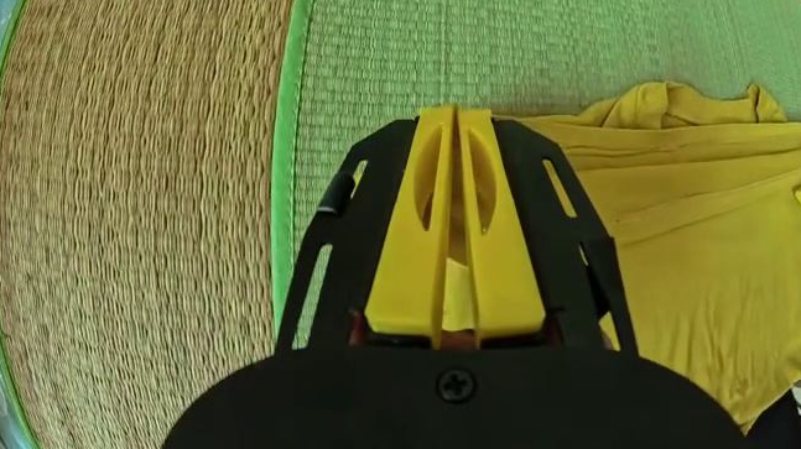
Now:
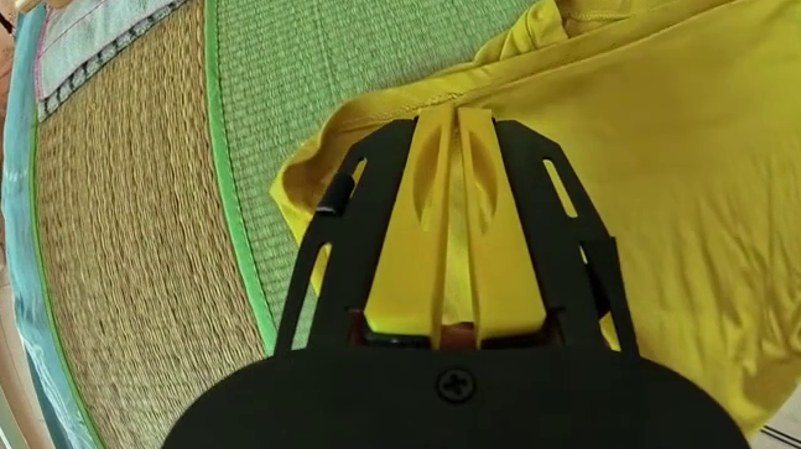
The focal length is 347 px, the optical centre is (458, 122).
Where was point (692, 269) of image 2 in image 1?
[677, 354]
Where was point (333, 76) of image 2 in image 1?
[446, 75]
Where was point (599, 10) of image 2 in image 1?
[682, 109]
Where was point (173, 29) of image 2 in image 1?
out of view
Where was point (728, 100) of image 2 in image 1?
[741, 222]
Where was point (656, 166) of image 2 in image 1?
[682, 262]
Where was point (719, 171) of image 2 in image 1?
[718, 279]
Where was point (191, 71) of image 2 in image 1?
out of view
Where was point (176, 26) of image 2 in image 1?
out of view
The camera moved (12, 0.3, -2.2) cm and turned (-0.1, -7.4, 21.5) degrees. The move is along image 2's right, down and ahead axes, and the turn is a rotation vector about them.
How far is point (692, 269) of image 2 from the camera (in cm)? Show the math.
Same point in image 1: (677, 354)
Lens distortion: too large to triangulate
Estimated depth ≈ 25.4 cm
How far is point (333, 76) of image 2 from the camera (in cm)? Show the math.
Same point in image 1: (446, 75)
Lens distortion: small
Without the rotation = (446, 75) rotated by (0.1, 7.4, -21.5) degrees = (473, 74)
Disparity in x = 473 - 333 = 140 px
Pixels from centre = 473 - 458 = 15 px
Depth = (focal length * move right - pixels from centre * move ahead) / disparity = (347 * 12 - 15 * (-2.2)) / 140 = (4164 - (-33)) / 140 = 4197 / 140 = 30.0 cm
